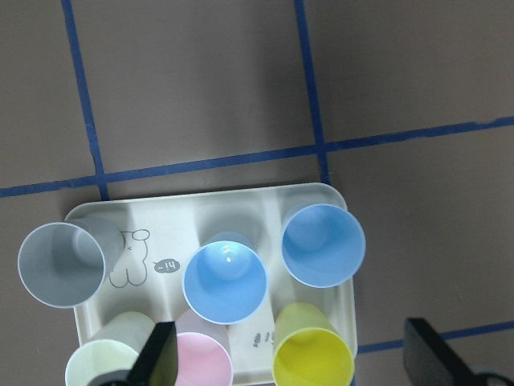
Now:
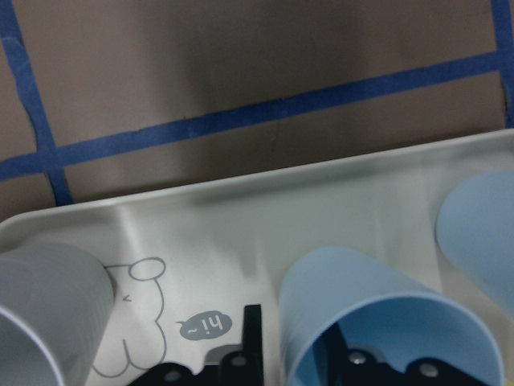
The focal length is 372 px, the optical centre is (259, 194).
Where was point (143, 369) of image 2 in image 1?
[134, 285]
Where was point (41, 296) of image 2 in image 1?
[97, 234]
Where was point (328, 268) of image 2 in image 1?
[218, 237]
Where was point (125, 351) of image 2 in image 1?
[126, 275]
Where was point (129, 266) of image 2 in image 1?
[132, 232]
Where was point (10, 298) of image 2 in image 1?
[88, 231]
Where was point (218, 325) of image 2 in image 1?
[173, 266]
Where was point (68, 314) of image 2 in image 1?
[106, 243]
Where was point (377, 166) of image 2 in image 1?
[253, 194]
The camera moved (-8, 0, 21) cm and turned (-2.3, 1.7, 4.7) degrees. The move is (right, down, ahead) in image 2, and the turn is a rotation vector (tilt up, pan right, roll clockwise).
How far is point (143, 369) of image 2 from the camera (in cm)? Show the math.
In image 1: (134, 285)
Lens distortion: small
With the camera's turn undone = (134, 285) rotated by (2.3, -1.7, -4.7) degrees = (130, 281)
Disparity in y = 281 - 369 = -88 px
Pixels from centre = 281 - 194 = 87 px
Depth = (focal length * move down - pixels from centre * move ahead) / disparity = (372 * 0 - 87 * 21) / (-88) = (0 - 1827) / (-88) = -1827 / (-88) = 20.8 cm
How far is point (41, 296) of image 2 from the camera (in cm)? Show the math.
In image 1: (97, 234)
Lens distortion: small
With the camera's turn undone = (97, 234) rotated by (2.3, -1.7, -4.7) degrees = (88, 233)
Disparity in y = 233 - 296 = -63 px
Pixels from centre = 233 - 194 = 39 px
Depth = (focal length * move down - pixels from centre * move ahead) / disparity = (372 * 0 - 39 * 21) / (-63) = (0 - 819) / (-63) = -819 / (-63) = 13.0 cm
